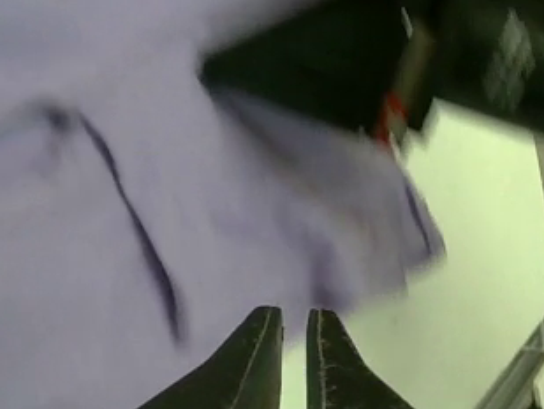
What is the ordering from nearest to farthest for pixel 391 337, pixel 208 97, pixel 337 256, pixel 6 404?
pixel 6 404 → pixel 208 97 → pixel 337 256 → pixel 391 337

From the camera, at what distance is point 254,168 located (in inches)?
13.06

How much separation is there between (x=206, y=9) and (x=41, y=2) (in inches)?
3.59

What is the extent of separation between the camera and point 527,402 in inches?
22.81

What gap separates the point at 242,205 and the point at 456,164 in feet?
0.82

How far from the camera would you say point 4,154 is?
23.7 cm

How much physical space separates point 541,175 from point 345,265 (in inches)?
16.82

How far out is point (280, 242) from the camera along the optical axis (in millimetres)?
342

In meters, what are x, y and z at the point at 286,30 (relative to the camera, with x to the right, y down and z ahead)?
(0.007, -0.074, 0.302)

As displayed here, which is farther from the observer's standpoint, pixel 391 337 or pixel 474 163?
pixel 474 163

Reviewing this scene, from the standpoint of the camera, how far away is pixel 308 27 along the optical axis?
29.9cm

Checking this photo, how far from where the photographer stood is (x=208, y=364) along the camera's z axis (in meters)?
0.11

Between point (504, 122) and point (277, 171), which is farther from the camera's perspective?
point (277, 171)

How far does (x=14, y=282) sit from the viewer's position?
0.23 meters

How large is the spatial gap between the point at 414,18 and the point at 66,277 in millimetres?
166

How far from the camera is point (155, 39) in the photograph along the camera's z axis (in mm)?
301

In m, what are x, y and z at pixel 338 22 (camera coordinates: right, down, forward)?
(0.029, -0.077, 0.296)

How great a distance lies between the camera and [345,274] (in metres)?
0.37

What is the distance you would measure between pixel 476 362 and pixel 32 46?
0.40 meters

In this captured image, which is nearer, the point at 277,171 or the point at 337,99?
the point at 337,99

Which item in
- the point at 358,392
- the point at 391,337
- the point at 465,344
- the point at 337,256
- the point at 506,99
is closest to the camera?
the point at 358,392

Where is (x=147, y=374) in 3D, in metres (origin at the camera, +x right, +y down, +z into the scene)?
(-0.049, 0.067, 0.271)

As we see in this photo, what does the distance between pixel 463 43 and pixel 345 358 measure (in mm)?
195
